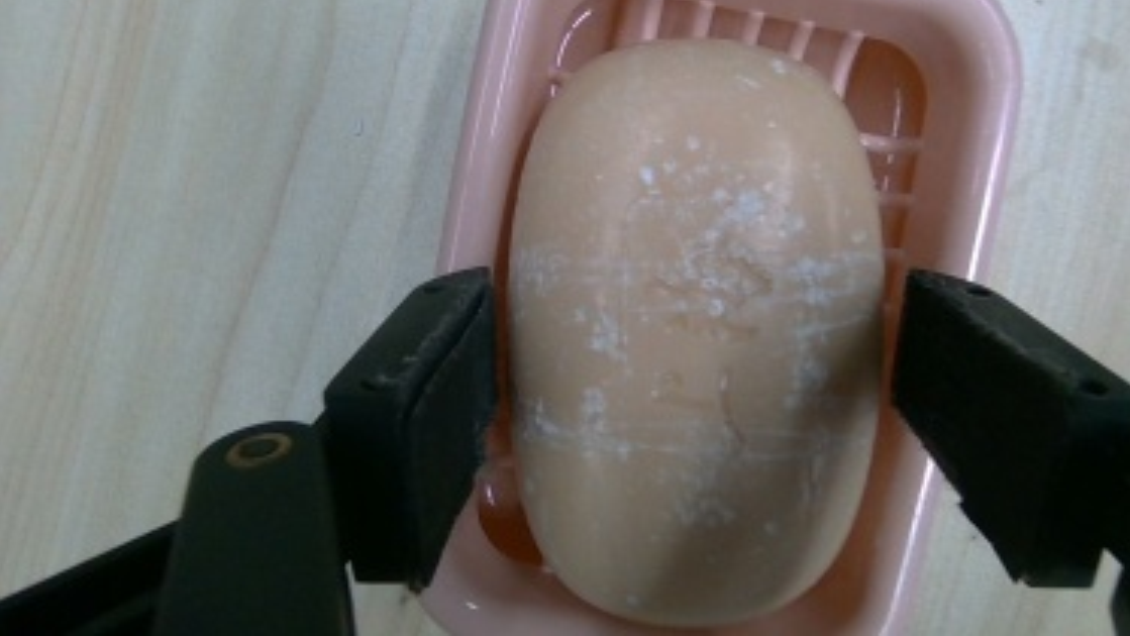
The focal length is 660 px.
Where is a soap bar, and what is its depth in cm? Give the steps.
Position in the image: (695, 331)
Edge pixels: (510, 333), (880, 333)
Size in pixels = 880 − 510 = 370 px
Actual size ≈ 4.6 cm
Distance from the camera = focal length × actual size / size in pixels = 660 × 4.6 / 370 = 8.2 cm
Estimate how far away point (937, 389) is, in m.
0.08
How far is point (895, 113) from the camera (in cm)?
11.9
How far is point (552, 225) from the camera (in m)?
0.08
